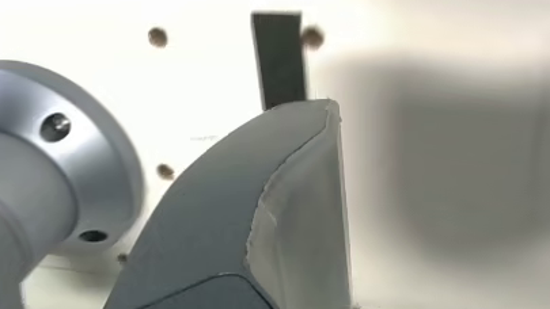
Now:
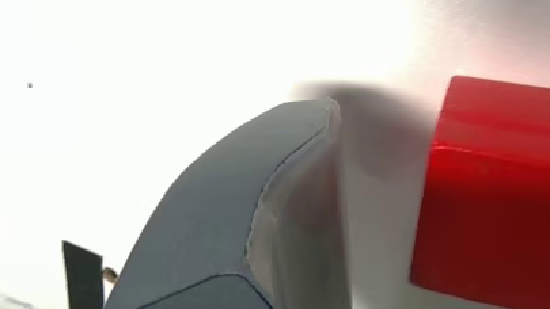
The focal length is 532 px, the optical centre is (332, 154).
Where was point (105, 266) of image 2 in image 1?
[304, 26]
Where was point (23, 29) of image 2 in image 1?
out of view
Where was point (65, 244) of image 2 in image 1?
[256, 17]
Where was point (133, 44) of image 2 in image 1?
out of view
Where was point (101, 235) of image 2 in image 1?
out of view
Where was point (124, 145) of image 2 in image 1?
out of view
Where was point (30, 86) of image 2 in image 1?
out of view
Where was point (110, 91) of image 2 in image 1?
out of view
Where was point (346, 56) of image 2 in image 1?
out of view
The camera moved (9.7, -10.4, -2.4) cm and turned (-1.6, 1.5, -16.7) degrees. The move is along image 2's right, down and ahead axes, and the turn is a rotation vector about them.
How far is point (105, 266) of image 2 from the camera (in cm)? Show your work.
In image 1: (304, 26)
Lens distortion: small
With the camera's turn undone = (304, 26) rotated by (1.6, -1.5, 16.7) degrees = (330, 6)
Parallax in y = 6 - 266 = -260 px
Pixels from centre = 6 - 154 = -148 px
Depth = (focal length * move down - pixels from centre * move ahead) / parallax = (532 * (-10.4) - (-148) * (-2.4)) / (-260) = (-5532.8 - 355.2) / (-260) = -5888 / (-260) = 22.6 cm
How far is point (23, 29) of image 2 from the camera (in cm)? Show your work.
In image 1: out of view, so can't triangulate
Estimated depth ~ 17.7 cm
